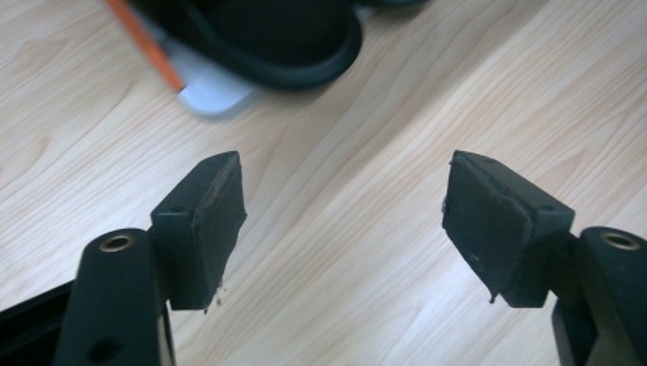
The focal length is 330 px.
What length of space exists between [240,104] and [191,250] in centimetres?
15.9

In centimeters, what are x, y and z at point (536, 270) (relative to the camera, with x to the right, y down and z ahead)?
(4.8, 2.0, 7.4)

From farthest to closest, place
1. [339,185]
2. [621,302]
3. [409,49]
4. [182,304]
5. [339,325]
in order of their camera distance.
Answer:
1. [409,49]
2. [339,185]
3. [339,325]
4. [182,304]
5. [621,302]

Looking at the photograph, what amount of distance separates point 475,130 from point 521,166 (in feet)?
0.121

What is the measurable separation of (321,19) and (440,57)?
94mm

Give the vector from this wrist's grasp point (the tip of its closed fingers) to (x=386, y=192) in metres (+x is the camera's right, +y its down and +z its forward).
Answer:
(0.034, 0.011, 0.098)

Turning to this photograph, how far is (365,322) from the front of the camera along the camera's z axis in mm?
183

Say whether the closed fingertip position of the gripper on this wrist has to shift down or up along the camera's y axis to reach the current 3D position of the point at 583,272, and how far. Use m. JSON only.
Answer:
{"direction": "down", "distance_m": 0.022}

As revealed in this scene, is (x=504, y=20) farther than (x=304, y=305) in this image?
Yes

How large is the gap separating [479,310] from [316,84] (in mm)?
158

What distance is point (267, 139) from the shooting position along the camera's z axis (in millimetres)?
214

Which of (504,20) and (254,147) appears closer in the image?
(254,147)

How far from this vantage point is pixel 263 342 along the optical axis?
7.07 inches

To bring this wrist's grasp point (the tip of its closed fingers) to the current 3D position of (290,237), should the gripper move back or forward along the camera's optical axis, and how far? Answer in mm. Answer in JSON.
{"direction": "forward", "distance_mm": 89}

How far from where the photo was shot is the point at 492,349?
0.181 m

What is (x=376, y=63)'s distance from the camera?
233mm

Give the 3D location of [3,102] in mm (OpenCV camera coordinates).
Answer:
(-212, -53, 219)

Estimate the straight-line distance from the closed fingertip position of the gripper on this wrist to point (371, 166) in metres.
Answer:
0.106

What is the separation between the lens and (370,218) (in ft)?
0.658

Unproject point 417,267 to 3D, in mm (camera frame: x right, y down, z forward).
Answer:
(54, 49, 193)

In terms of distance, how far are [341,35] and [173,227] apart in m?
0.159

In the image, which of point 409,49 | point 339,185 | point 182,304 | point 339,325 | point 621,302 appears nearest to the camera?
point 621,302

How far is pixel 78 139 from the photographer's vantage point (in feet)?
0.697

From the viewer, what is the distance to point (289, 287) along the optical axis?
18.8 centimetres

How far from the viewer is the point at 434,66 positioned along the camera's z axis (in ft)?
0.764

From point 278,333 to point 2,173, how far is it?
198mm

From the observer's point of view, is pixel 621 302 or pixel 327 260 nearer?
pixel 621 302
